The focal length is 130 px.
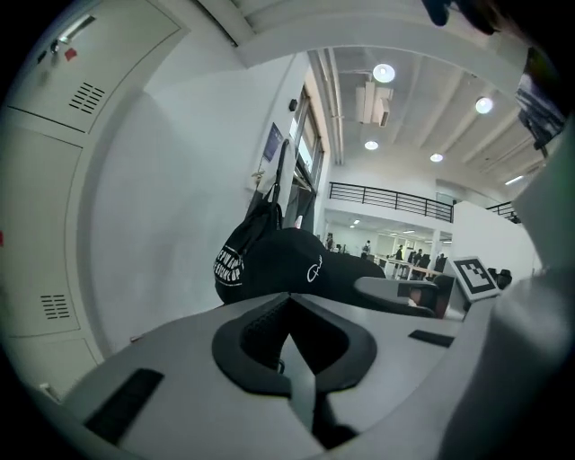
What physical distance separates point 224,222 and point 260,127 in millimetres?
1029

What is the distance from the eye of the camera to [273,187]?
66.3cm

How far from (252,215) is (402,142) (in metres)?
8.306

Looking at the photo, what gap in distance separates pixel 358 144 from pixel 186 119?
752.2 cm

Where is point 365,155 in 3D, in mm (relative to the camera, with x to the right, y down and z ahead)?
(3855, -3605, 5831)

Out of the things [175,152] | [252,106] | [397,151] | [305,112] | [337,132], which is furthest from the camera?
[397,151]

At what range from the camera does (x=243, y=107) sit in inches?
36.88

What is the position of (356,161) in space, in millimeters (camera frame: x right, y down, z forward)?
(3407, -3336, 6022)

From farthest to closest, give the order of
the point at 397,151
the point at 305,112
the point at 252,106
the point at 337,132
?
the point at 397,151, the point at 337,132, the point at 305,112, the point at 252,106

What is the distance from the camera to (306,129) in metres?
3.521

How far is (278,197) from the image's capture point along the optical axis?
69.6 centimetres

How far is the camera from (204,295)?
0.964 metres

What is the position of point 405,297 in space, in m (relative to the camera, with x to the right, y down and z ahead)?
(0.140, 0.084, 0.122)

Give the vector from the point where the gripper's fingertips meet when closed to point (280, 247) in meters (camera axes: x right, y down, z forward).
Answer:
(-0.020, -0.023, 0.098)

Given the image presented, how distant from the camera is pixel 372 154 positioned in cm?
568.8

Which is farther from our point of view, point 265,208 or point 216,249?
point 216,249

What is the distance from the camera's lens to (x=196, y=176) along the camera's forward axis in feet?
2.498

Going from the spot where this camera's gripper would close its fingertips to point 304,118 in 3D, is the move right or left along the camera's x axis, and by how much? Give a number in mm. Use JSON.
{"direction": "right", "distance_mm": 377}

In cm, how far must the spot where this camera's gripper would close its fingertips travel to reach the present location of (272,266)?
9.1

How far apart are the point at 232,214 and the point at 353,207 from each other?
6012mm

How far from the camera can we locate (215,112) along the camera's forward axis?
72.8 cm

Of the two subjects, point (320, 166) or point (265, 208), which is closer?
point (265, 208)

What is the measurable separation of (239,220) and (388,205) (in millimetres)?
6595

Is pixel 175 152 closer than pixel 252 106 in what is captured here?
Yes

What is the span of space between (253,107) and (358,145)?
6.845 metres

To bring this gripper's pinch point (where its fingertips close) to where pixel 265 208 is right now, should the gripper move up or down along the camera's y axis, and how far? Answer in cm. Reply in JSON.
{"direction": "up", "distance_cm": 13.7}

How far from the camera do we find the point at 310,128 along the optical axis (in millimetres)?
3845
